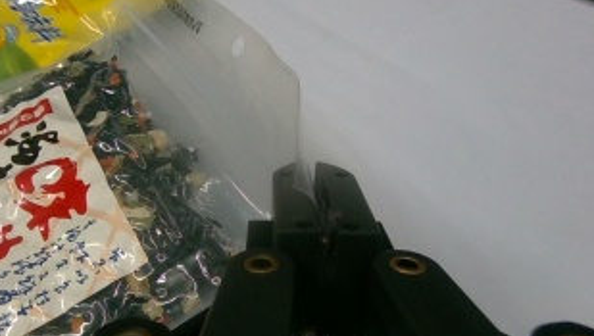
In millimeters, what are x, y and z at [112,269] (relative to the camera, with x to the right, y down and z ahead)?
(-74, 41, 161)

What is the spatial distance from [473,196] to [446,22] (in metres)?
0.126

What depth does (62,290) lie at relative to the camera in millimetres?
156

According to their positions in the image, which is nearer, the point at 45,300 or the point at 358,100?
the point at 45,300

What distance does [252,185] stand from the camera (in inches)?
7.75

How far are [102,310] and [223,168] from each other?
83mm

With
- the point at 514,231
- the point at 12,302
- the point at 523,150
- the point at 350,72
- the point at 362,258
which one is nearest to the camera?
the point at 362,258

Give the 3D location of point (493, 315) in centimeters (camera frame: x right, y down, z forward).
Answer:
(7.7, 5.9, 16.9)

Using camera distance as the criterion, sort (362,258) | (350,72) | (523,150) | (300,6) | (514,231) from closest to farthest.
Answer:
1. (362,258)
2. (514,231)
3. (523,150)
4. (350,72)
5. (300,6)

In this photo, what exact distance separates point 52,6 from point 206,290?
21.3 centimetres

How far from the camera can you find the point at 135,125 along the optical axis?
0.204 metres

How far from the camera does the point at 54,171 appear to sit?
183mm

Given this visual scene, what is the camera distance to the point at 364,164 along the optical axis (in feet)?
0.682

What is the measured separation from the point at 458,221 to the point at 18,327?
0.606 feet

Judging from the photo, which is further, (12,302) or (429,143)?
(429,143)

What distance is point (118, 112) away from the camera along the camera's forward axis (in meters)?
0.208

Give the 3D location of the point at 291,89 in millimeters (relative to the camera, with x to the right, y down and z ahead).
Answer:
(-4, -43, 231)

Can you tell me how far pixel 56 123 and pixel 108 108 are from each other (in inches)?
1.01

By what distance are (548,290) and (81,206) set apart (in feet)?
0.651

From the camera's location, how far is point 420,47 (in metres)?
0.256

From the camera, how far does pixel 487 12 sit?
0.275 meters

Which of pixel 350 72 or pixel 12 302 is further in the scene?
pixel 350 72

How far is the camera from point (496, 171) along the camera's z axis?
20.7 centimetres
